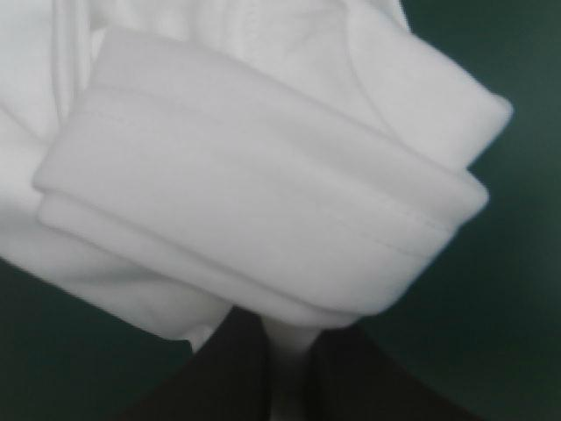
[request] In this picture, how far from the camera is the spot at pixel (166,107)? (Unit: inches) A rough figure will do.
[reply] About 3 inches.
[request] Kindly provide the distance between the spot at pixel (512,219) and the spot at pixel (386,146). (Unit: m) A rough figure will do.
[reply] About 0.06 metres.
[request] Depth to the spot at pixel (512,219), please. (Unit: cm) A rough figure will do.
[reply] About 12 centimetres.
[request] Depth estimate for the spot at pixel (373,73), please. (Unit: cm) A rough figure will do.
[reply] About 9 centimetres.
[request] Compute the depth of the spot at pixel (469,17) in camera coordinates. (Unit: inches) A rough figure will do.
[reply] About 5 inches.
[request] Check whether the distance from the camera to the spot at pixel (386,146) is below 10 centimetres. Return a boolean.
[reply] True
